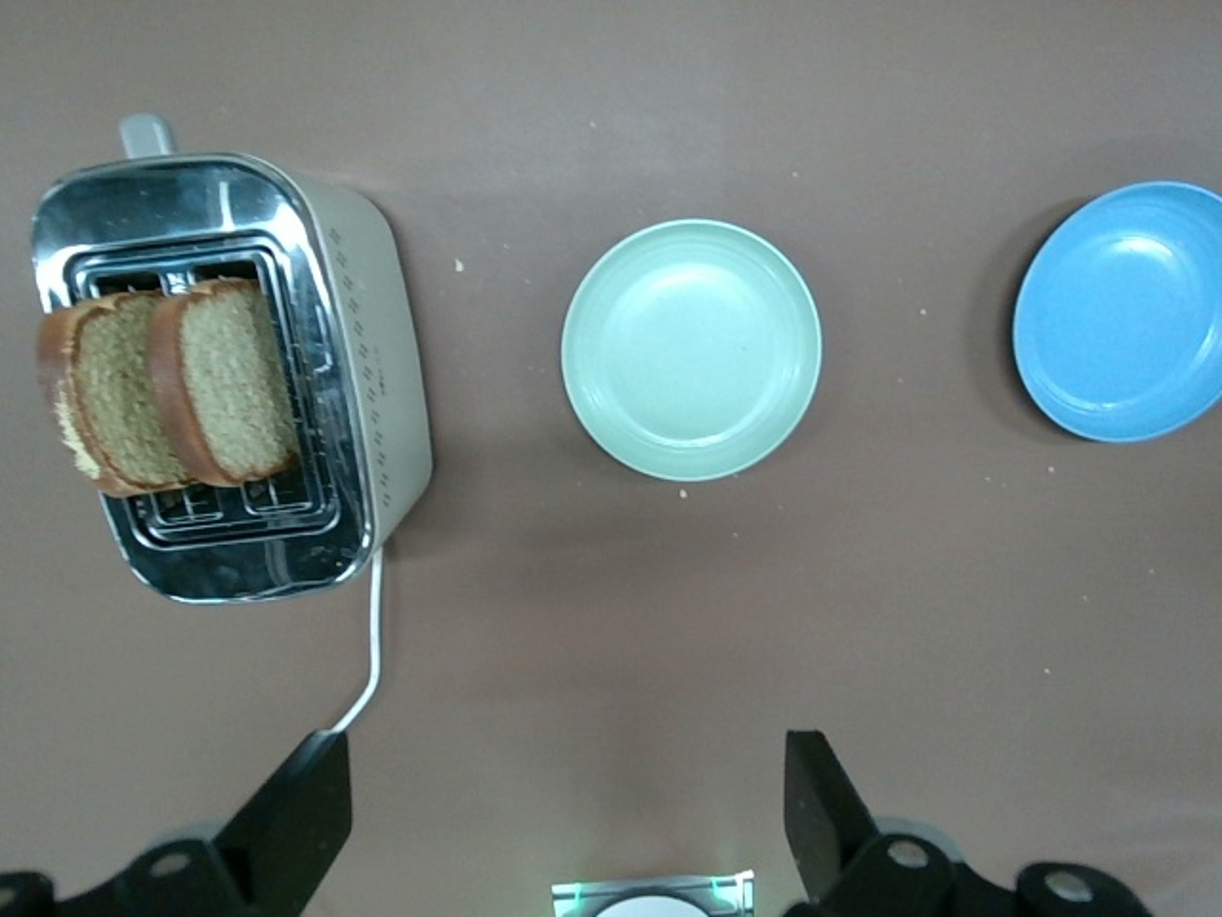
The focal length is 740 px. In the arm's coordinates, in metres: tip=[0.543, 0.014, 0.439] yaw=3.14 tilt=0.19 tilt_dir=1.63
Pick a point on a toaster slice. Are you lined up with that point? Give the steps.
Toaster slice: pixel (214, 362)
Where the gripper would land: (596, 392)
Offset right in the image: about -0.193 m
Offset up in the image: about 0.056 m
Image right, in the arm's axes = (cos(yaw), sin(yaw)) = (cos(3.14), sin(3.14)) = (-1.000, 0.002)
Image up, in the arm's axes = (-sin(yaw), cos(yaw)) = (-0.002, -1.000)
Move = offset right * image right + offset up * image up = -0.193 * (-1.000, 0.002) + 0.056 * (-0.002, -1.000) = (0.193, -0.056) m
Target = tip + move = (0.543, 0.014) + (0.193, -0.056) = (0.736, -0.042) m
Distance to move = sqrt(0.193^2 + (-0.056)^2) = 0.201 m
Lined up (within 0.02 m)? 0.201 >= 0.02, so no
